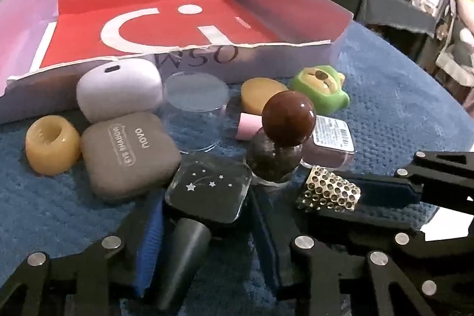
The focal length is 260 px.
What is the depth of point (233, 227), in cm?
10.3
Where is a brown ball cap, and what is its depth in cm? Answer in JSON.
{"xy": [285, 122], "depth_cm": 11.0}
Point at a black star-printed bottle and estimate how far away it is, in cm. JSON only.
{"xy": [208, 193], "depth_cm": 11.1}
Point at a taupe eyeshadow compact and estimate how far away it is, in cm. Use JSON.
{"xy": [129, 156], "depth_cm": 12.3}
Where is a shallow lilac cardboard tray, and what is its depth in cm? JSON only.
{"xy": [1, 37], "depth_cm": 15.4}
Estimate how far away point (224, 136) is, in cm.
16.5
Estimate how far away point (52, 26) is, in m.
0.27
